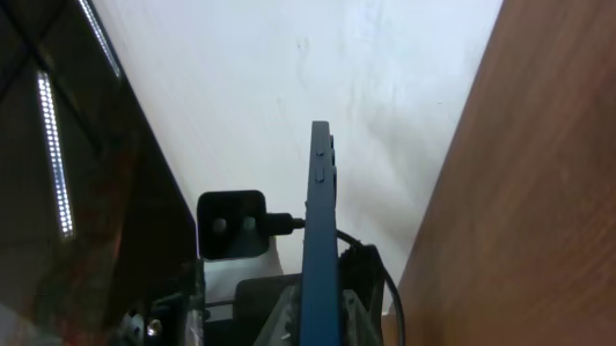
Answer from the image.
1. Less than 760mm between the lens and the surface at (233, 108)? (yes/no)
yes
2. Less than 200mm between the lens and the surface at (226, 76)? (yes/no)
no
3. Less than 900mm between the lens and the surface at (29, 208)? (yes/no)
no
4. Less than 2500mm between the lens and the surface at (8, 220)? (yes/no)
yes
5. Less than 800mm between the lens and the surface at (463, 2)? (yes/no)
yes
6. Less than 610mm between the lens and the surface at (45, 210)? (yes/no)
no
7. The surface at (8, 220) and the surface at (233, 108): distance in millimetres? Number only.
1433
